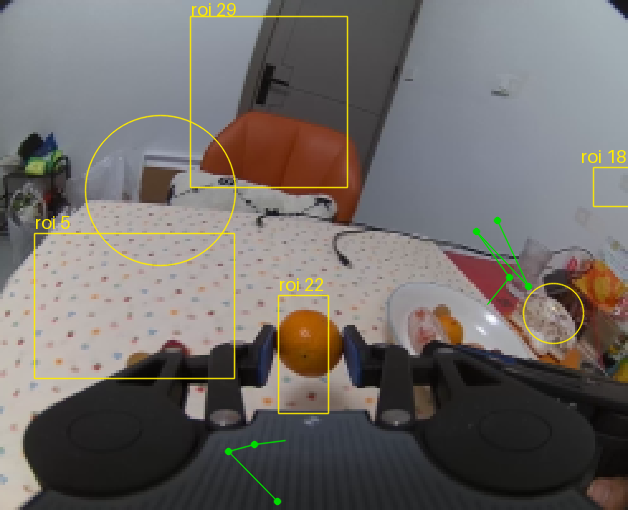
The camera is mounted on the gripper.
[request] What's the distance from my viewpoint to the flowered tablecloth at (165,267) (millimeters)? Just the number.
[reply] 305
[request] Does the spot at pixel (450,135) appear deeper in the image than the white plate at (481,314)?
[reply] yes
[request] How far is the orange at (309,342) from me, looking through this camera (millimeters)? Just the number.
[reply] 137
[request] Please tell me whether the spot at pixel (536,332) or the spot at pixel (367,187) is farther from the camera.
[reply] spot at pixel (367,187)
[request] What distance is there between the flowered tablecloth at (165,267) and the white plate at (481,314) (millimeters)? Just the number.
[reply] 407
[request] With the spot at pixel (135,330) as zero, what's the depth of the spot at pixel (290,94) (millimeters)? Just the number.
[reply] 1206
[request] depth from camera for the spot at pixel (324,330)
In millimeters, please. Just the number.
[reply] 142
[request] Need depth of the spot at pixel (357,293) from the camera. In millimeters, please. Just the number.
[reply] 372
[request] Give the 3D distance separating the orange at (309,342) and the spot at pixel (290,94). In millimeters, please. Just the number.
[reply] 1618
